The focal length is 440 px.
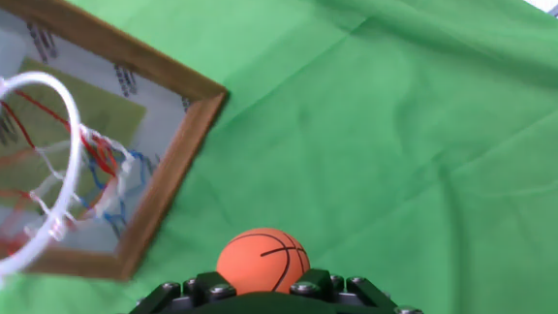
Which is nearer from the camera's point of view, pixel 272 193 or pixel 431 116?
pixel 431 116

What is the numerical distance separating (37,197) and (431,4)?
1.427 ft

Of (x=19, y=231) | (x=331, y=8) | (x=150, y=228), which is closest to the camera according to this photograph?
(x=19, y=231)

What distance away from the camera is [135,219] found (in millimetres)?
508

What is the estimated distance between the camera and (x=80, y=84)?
408 mm

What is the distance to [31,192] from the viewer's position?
0.415 m

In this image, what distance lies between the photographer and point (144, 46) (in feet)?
1.383

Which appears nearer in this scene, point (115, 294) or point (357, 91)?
point (357, 91)

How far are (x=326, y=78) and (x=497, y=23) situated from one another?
0.567 feet

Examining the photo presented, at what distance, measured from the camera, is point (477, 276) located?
16.99 inches

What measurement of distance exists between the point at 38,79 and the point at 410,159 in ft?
1.134

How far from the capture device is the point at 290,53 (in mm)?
489

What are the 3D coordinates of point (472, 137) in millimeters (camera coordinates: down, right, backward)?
(-20, 191, -438)

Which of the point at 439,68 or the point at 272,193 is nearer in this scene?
the point at 439,68

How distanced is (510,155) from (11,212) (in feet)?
1.571

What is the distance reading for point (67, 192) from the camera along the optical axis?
292 mm

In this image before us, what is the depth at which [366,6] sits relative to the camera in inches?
18.36

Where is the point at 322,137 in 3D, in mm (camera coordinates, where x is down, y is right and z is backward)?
(-22, 47, -477)

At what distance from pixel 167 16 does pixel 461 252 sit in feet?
1.384

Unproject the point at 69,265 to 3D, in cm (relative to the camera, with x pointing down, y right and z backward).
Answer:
(11.7, -22.8, -47.3)

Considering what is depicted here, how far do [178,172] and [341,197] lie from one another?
0.189 meters

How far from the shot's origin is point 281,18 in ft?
1.616

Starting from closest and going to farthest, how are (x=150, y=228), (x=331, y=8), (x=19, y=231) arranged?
(x=19, y=231) → (x=331, y=8) → (x=150, y=228)
